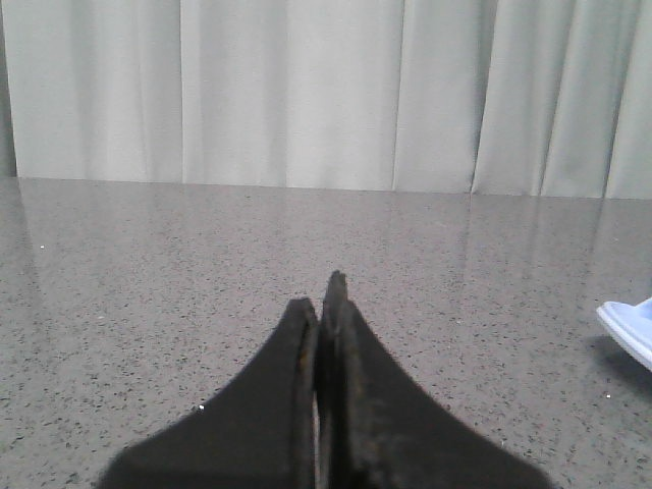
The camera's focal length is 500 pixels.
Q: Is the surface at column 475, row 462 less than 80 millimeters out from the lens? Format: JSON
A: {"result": true}
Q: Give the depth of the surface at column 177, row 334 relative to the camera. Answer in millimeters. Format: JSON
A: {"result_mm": 337}
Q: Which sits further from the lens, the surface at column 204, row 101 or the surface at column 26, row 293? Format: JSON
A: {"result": "surface at column 204, row 101"}
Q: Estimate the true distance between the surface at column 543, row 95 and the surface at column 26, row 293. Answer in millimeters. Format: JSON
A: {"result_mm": 669}
